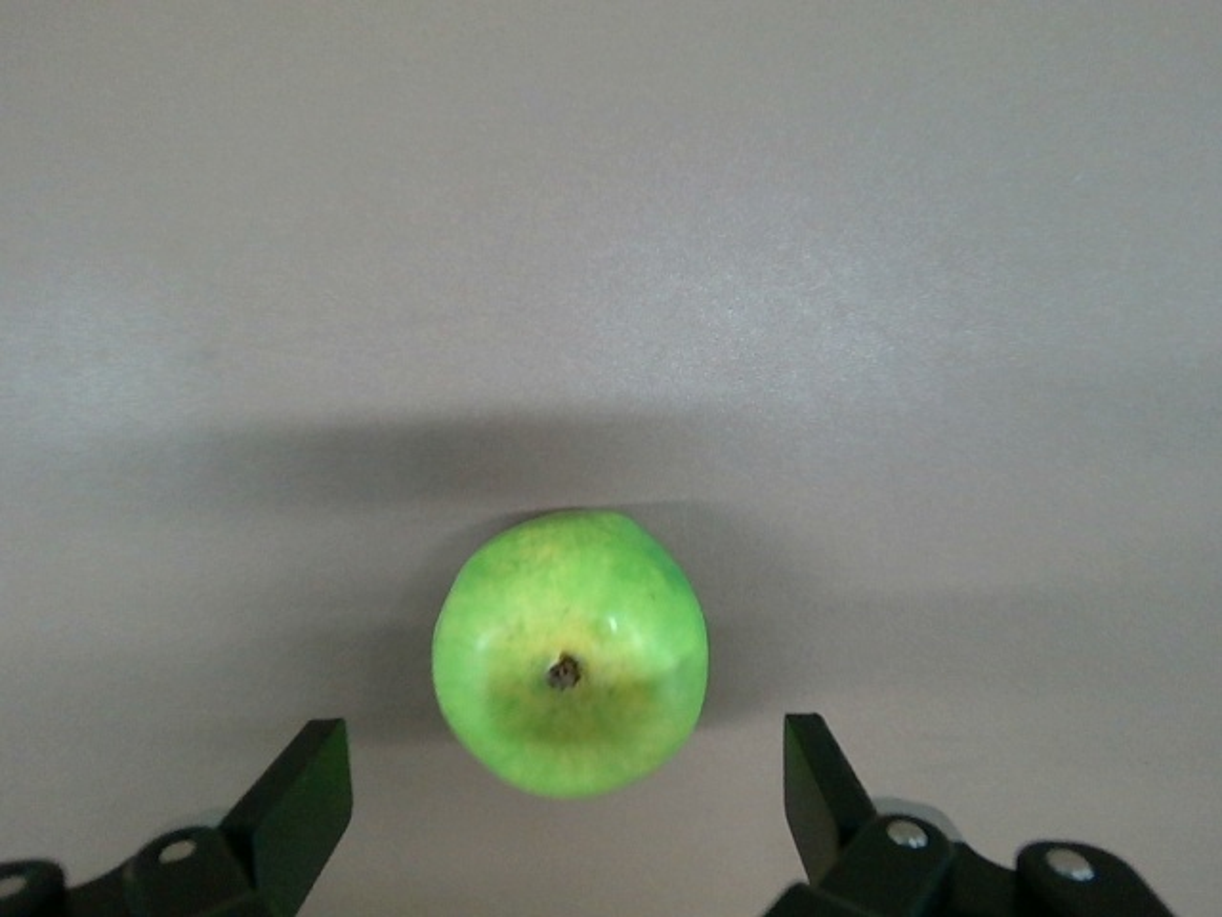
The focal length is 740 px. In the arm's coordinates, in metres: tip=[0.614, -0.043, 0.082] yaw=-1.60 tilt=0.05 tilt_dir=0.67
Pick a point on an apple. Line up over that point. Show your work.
Apple: at (569, 650)
Going straight down, the gripper lands at: (574, 692)
Offset right in the image: about -0.001 m
Offset up in the image: about 0.011 m
Image right, in the arm's axes = (cos(yaw), sin(yaw)) = (cos(-1.60), sin(-1.60)) = (-0.029, -1.000)
Image up, in the arm's axes = (-sin(yaw), cos(yaw)) = (1.000, -0.029)
Move = offset right * image right + offset up * image up = -0.001 * (-0.029, -1.000) + 0.011 * (1.000, -0.029) = (0.011, 0.001) m
Target = tip + move = (0.614, -0.043) + (0.011, 0.001) = (0.625, -0.042) m
Length of the move = sqrt(0.011^2 + 0.001^2) = 0.011 m
Lined up before the move (within 0.02 m)? 0.011 < 0.02, so yes
